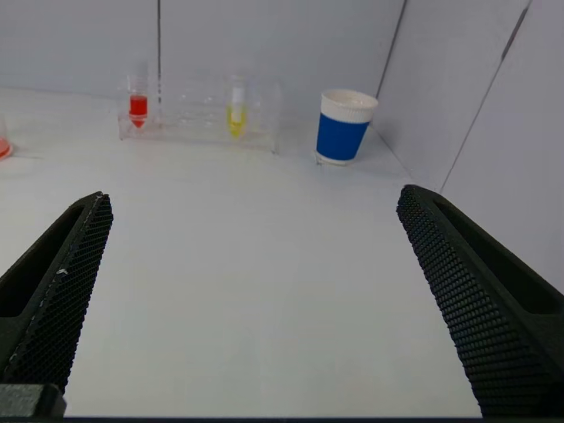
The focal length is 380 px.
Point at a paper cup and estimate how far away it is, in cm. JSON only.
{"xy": [349, 106], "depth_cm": 50.3}
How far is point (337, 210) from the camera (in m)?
0.460
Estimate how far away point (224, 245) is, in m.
0.389
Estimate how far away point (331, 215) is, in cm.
45.1
